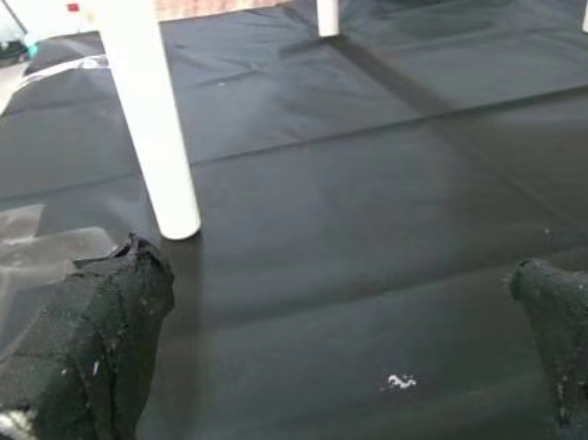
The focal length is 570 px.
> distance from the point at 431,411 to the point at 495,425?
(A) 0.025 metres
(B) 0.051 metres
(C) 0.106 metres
A
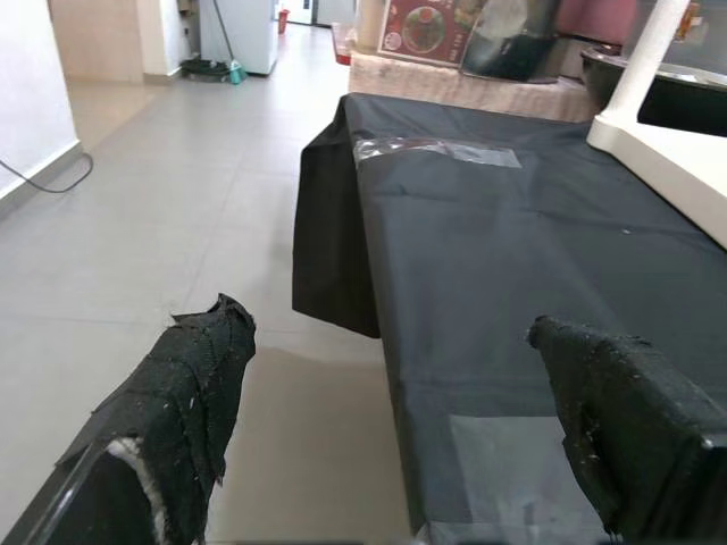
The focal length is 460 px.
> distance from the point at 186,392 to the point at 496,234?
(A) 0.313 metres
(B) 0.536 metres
A
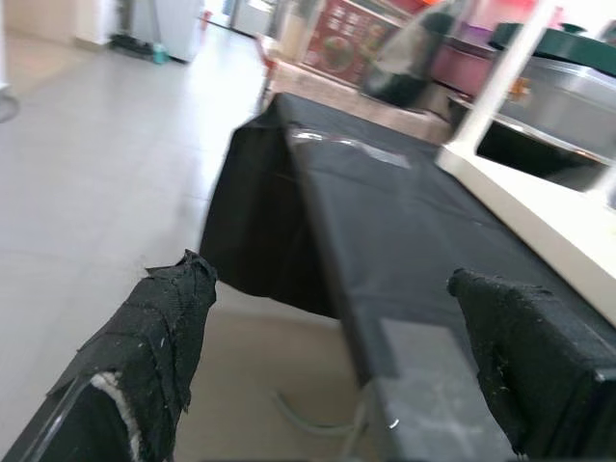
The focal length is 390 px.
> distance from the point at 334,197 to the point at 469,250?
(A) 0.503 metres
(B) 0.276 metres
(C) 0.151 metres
C
